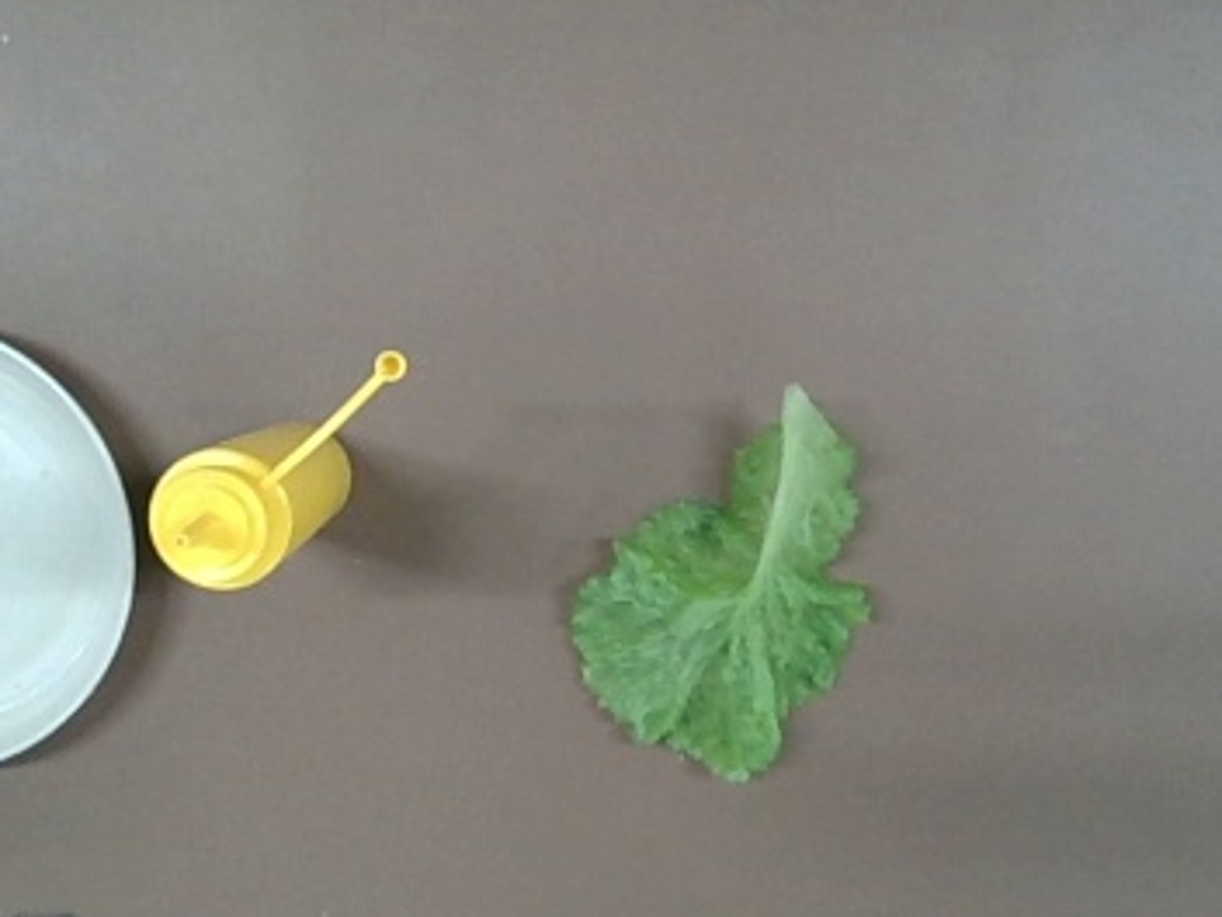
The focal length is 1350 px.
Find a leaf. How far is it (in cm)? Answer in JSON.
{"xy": [716, 620], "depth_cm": 57.0}
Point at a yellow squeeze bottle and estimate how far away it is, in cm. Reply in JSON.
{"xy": [237, 505], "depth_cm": 43.3}
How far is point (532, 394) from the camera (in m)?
0.580
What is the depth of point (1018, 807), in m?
0.598
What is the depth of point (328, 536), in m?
0.588
